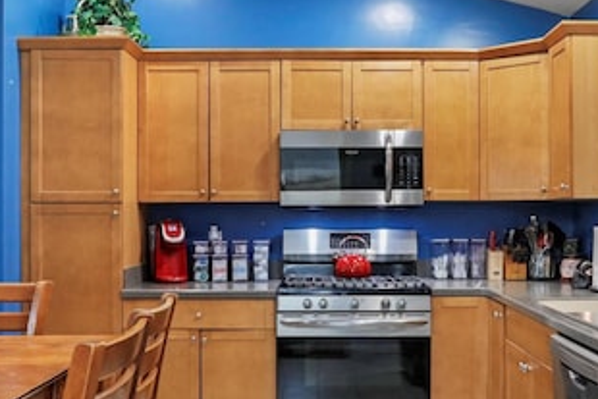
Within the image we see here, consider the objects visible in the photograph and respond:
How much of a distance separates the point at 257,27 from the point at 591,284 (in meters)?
2.42

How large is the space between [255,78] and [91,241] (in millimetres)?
1256

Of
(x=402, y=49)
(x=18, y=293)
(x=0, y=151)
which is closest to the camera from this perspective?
(x=18, y=293)

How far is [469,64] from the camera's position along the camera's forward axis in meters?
3.98

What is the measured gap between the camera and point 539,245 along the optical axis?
4.03 meters

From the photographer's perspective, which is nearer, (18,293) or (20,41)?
(18,293)

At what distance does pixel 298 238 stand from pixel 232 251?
0.40 m

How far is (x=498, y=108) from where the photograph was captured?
3894 millimetres

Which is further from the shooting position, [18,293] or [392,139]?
[392,139]

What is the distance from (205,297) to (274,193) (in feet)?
2.40

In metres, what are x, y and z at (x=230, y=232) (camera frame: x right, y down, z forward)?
(-0.41, 0.20, 4.33)

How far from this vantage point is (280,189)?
397 centimetres

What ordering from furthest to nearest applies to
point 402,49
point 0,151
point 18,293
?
point 402,49, point 0,151, point 18,293

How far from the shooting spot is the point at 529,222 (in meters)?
4.16

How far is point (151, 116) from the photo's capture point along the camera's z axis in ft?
13.3

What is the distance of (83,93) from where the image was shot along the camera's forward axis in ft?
12.2

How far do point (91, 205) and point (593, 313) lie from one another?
246cm

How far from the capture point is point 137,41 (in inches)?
162

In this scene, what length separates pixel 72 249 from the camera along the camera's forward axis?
369 cm

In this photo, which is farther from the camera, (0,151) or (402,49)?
(402,49)

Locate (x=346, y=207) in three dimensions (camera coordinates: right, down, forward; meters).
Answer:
(0.29, 0.05, 4.22)

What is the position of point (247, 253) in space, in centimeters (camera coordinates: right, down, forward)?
(-29, 32, 419)

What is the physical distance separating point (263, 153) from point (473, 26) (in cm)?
152
